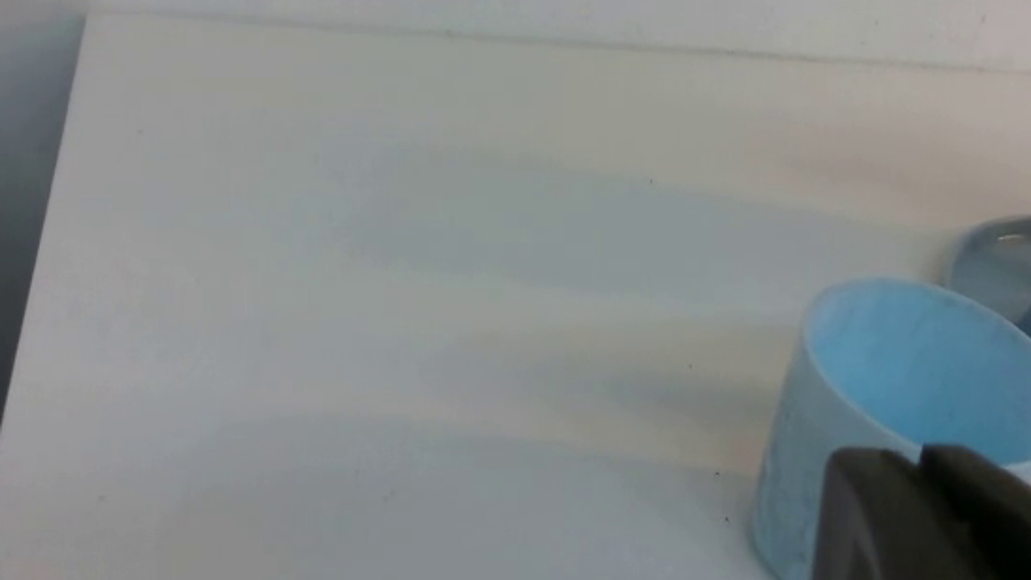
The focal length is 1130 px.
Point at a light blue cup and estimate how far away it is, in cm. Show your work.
Position in the image: (898, 409)
Opposite edges: (758, 476), (1023, 332)
Apparent size = √((1023 - 758)² + (476 - 332)²) = 302 px
Physical size ≈ 9.0 cm
Distance = focal length × physical size / apparent size = 1130 × 9.0 / 302 = 33.7 cm
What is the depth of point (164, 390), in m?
0.388
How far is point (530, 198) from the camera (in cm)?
51.0
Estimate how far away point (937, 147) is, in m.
0.610
